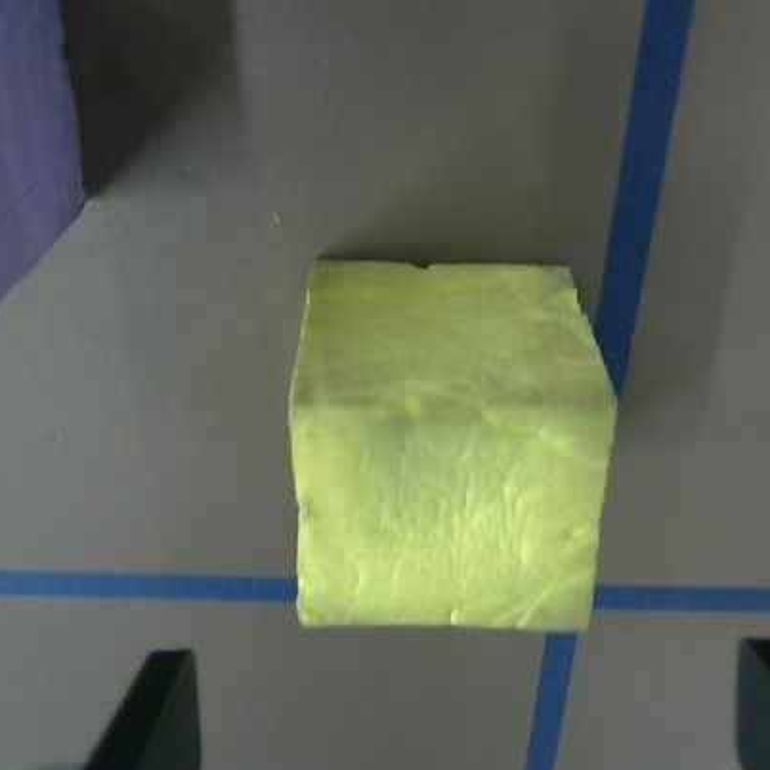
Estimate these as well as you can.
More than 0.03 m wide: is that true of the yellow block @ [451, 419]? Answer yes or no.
Yes

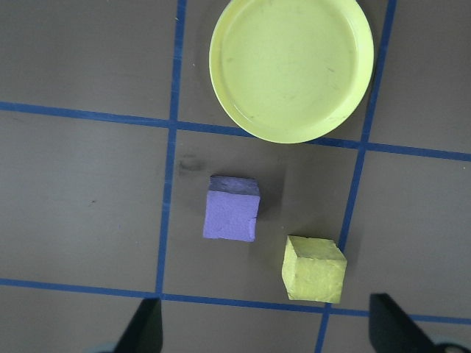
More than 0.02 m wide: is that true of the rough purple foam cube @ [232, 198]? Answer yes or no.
Yes

